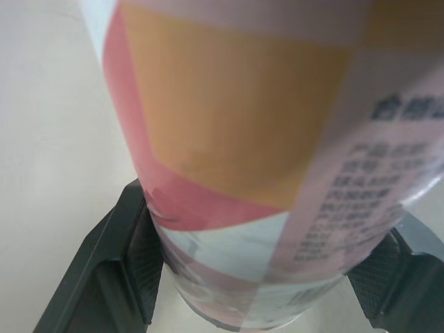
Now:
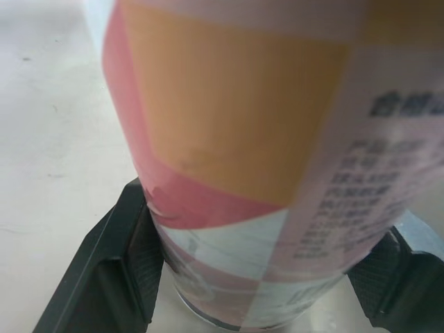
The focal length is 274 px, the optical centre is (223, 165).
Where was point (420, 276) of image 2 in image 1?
on the gripper
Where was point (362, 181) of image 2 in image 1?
moved
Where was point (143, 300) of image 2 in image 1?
on the gripper
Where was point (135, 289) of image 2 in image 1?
on the gripper
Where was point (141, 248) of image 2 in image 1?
on the gripper
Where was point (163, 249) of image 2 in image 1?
on the gripper
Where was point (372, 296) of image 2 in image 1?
on the gripper
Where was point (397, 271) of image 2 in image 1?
on the gripper
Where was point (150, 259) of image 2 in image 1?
on the gripper
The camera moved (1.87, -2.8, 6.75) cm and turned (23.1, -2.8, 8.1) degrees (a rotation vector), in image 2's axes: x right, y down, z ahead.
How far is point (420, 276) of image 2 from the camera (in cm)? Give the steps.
Match in image 1: it moves with the camera, so can't triangulate
Estimated depth: about 5.8 cm
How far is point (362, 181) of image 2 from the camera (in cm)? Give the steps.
Match in image 1: it moved, so can't triangulate
Estimated depth: about 4.8 cm
